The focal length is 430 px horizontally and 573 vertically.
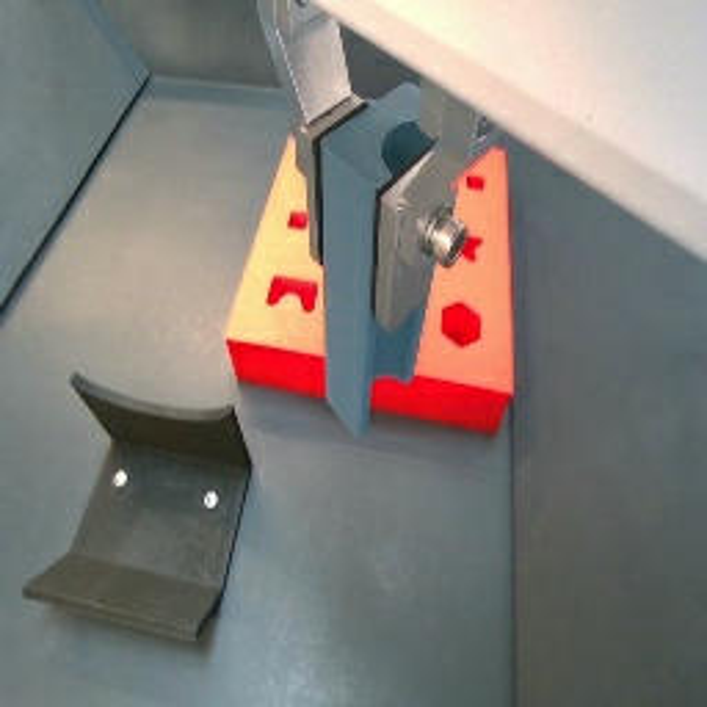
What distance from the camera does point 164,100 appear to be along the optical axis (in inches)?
22.95

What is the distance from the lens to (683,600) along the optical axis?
0.746 ft

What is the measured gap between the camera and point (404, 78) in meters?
0.556

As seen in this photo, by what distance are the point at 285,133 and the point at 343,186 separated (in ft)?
1.518

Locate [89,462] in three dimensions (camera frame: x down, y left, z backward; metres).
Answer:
(0.068, 0.211, -0.353)

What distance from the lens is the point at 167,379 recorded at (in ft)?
1.273

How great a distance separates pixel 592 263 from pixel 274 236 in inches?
10.82

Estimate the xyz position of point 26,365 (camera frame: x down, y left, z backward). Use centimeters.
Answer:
(0.9, 29.6, -39.5)

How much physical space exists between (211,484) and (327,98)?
0.878ft

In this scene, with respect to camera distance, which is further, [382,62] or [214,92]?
[214,92]

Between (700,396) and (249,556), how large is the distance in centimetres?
30.7

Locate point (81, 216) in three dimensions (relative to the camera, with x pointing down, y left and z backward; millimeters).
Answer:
(-116, 298, -483)

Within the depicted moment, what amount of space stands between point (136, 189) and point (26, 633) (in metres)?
0.357

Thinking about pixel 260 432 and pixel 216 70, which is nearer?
pixel 260 432

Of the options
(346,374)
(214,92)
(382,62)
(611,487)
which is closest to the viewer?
(346,374)

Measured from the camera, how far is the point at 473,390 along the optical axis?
329 mm

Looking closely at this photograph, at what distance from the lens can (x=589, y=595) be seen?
0.860ft

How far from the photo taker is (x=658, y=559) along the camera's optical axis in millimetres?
243

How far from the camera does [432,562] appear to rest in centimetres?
31.7

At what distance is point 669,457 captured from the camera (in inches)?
10.15

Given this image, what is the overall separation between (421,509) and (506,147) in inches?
14.08

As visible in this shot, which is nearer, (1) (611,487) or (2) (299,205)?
(1) (611,487)

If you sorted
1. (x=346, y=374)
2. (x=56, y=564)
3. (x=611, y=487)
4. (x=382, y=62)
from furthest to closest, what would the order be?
(x=382, y=62) → (x=56, y=564) → (x=611, y=487) → (x=346, y=374)
